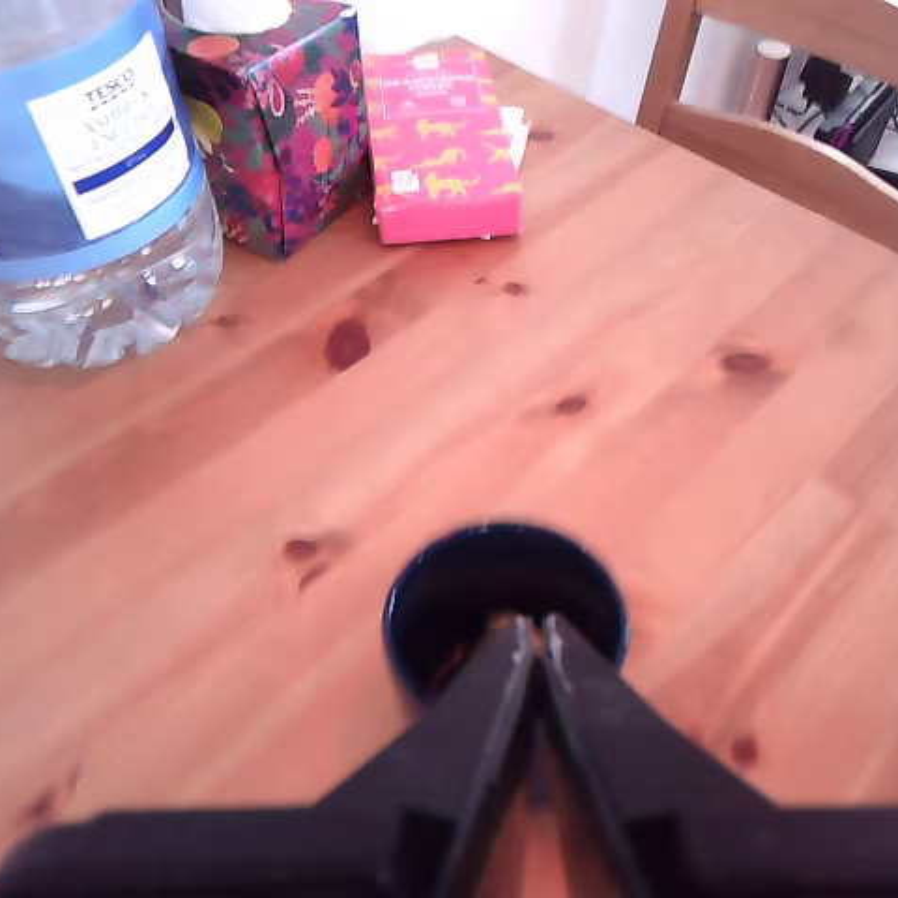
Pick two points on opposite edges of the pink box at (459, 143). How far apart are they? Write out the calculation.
Actual span ≈ 9.1 cm
Edge pixels: (372, 151), (510, 139)
Span in pixels = sqrt((510 - 372)^2 + (151 - 139)^2) = 139 px
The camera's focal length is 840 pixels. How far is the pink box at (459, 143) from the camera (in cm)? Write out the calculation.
Depth = focal length * actual span / span in pixels = 840 * 9.1 / 139 = 55.0 cm
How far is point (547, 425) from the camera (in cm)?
45.9
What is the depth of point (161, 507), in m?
0.42
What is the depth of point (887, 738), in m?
0.36
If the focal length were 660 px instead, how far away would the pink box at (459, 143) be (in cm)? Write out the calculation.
Depth = focal length * actual span / span in pixels = 660 * 9.1 / 139 = 43.2 cm
